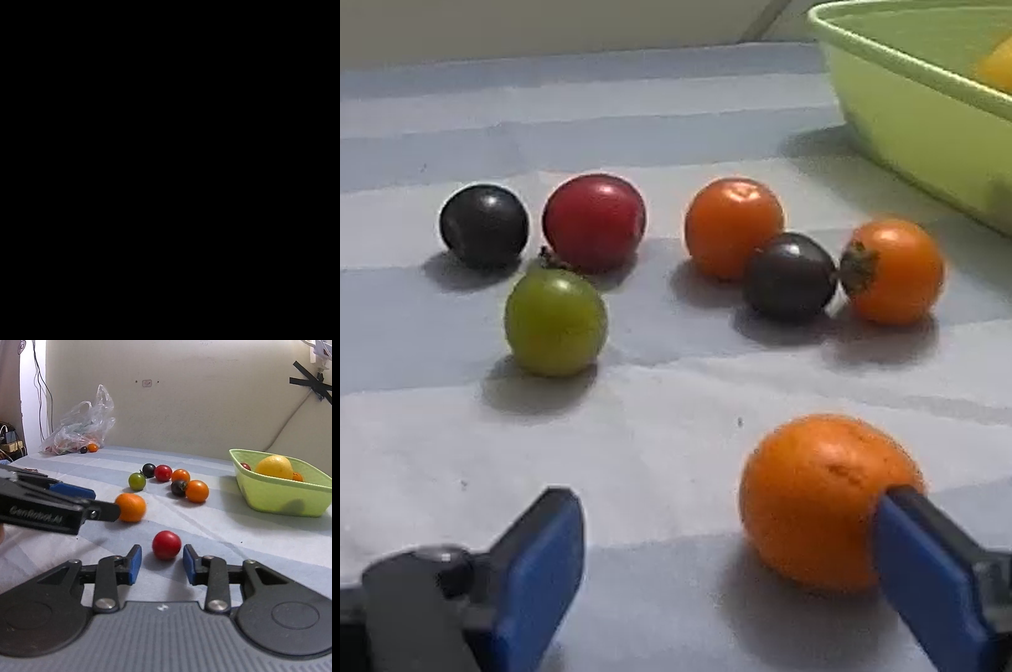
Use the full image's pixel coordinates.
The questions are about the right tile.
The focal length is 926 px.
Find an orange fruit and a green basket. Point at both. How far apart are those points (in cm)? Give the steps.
Orange fruit: at (826, 497), depth ≈ 16.0 cm
Green basket: at (969, 150), depth ≈ 30.1 cm
Gap in the image plane ≈ 10.4 cm
Depth gap = 30.1 - 16.0 = 14.1 cm
Total distance = sqrt(gap in the image plane^2 + depth gap^2) = sqrt(10.4^2 + 14.1^2) = 17.5 cm
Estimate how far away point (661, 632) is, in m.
0.167
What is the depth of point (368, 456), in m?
0.199
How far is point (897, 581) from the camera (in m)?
0.131
